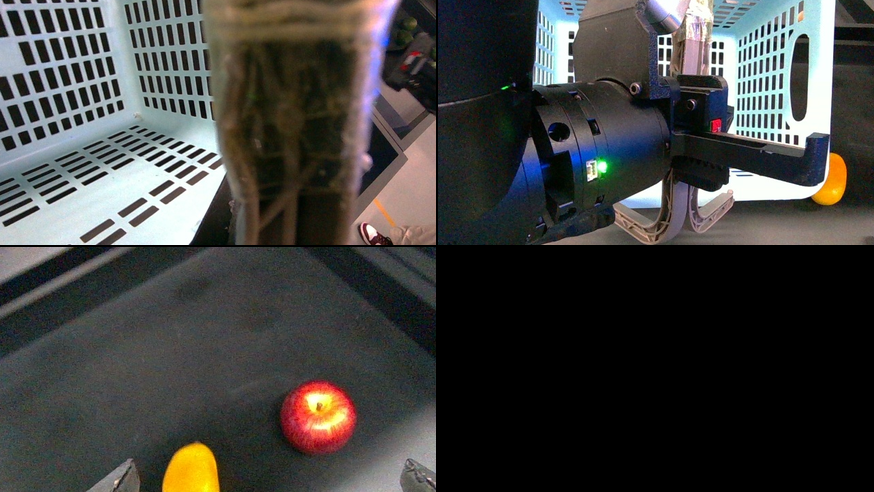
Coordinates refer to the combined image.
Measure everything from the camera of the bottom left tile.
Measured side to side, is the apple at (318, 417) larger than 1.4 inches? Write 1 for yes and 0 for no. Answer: 1
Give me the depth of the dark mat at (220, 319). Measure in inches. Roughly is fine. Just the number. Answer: 20
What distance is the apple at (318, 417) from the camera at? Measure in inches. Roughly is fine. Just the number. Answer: 13
